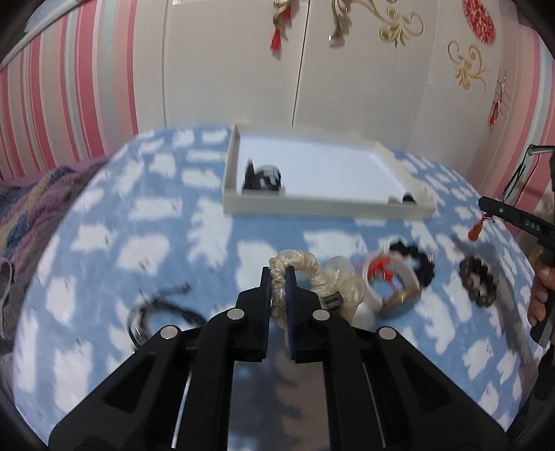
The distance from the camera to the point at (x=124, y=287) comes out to 154 millimeters.
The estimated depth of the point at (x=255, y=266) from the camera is 199 millimeters.
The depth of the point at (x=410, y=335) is 155 millimeters.
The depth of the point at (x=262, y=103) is 444 millimeters.
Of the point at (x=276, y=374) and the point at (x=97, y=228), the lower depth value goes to the point at (x=276, y=374).
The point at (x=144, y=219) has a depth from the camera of 220 millimeters.
